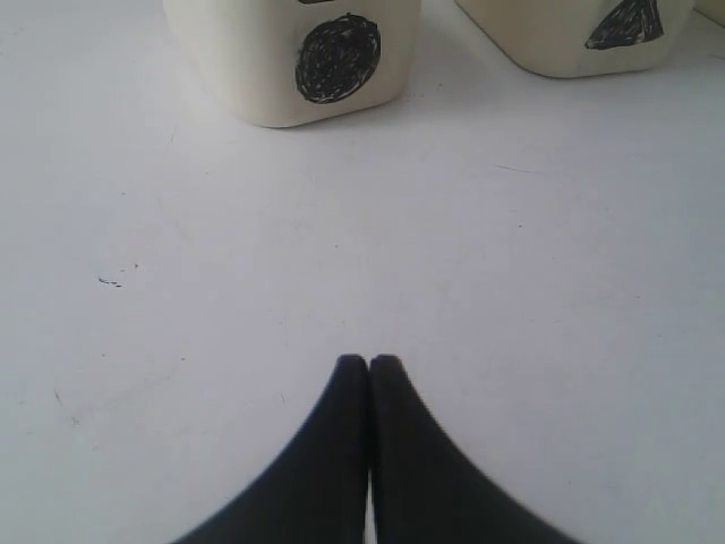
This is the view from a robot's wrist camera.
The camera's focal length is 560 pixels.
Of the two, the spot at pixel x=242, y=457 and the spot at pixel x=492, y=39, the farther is the spot at pixel x=492, y=39.
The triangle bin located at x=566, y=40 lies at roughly forty-six centimetres from the camera.
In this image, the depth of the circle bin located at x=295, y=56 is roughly thirty-seven centimetres.
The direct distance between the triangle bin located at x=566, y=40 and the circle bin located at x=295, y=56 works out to twenty-four centimetres.
